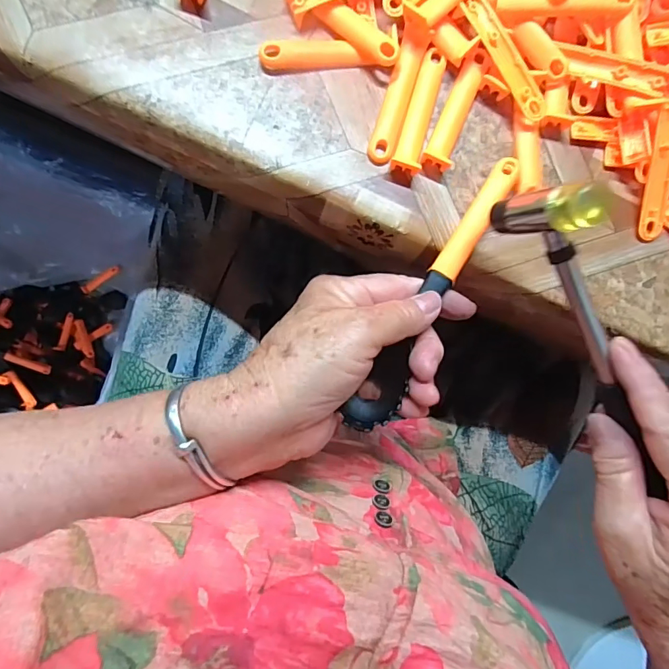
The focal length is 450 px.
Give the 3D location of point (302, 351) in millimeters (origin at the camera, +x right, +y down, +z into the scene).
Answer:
(-15, 8, 205)

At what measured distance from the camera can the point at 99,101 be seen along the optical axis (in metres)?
0.249

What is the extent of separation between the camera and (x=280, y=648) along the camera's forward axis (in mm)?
176

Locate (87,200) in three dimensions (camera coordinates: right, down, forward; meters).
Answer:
(-0.293, -0.158, 0.535)

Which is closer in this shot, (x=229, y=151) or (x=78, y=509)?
(x=78, y=509)

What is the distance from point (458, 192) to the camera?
0.859ft

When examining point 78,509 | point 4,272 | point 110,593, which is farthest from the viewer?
point 4,272

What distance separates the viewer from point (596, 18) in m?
0.255

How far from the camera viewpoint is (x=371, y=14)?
0.256 m

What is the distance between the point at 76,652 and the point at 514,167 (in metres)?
0.294

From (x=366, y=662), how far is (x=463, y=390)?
28.9 cm

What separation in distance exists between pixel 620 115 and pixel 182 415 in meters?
0.292

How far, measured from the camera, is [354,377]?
21.1 centimetres

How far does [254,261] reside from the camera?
41.6 cm

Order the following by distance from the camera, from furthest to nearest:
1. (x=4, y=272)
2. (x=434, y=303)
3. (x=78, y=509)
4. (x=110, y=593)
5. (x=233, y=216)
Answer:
(x=4, y=272)
(x=233, y=216)
(x=434, y=303)
(x=78, y=509)
(x=110, y=593)

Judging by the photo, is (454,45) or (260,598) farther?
(454,45)

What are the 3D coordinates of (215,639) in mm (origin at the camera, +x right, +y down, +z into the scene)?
(-45, 114, 169)

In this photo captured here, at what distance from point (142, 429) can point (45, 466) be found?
0.045m

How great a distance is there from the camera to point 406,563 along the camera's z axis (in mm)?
215

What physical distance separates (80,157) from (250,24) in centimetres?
34.9

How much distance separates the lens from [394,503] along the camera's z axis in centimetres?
28.7

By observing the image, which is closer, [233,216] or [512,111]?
[512,111]

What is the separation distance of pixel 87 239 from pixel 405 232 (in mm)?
551
